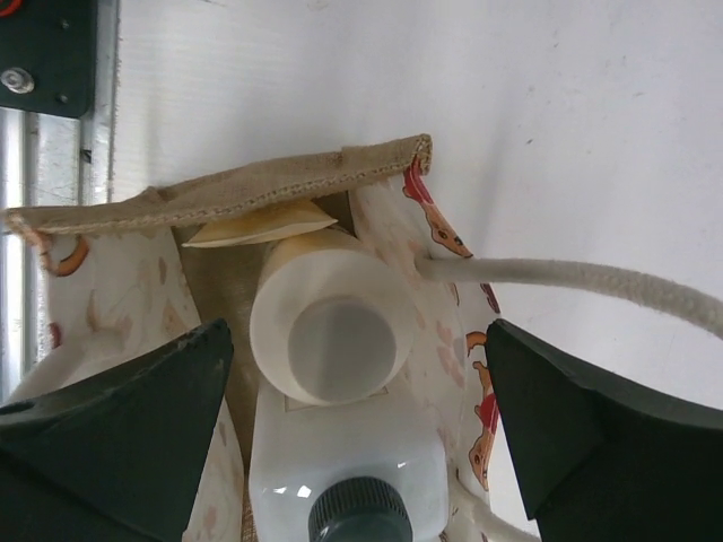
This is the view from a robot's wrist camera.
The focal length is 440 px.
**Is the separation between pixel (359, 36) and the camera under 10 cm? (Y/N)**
N

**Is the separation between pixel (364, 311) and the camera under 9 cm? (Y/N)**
N

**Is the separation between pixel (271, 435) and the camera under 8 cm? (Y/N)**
N

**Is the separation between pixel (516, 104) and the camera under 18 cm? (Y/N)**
N

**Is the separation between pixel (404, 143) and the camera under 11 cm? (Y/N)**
N

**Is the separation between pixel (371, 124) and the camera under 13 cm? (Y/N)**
N

